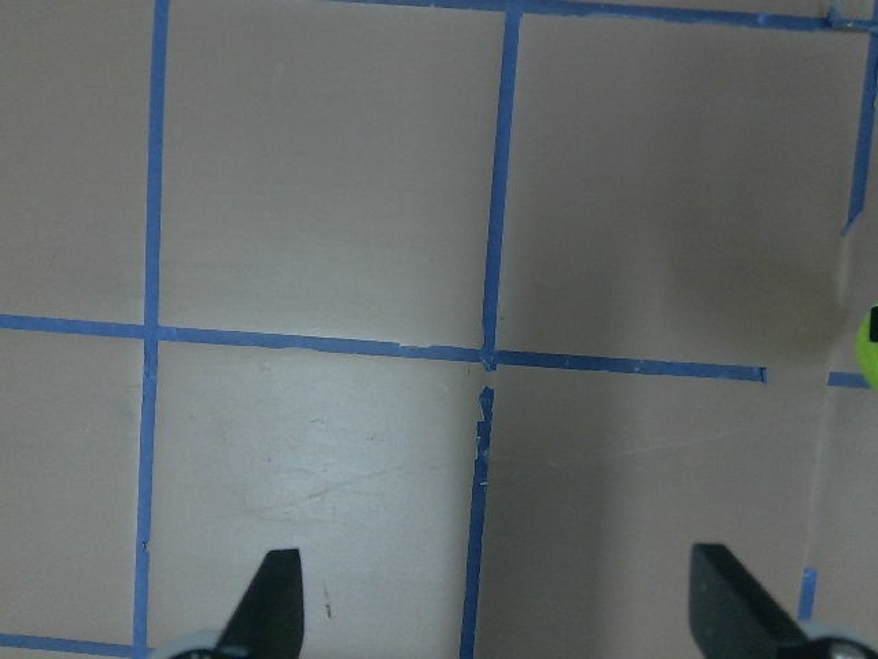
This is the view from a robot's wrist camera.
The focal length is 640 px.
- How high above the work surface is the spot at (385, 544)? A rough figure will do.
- 0 mm
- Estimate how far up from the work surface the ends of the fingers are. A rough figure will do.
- 290 mm
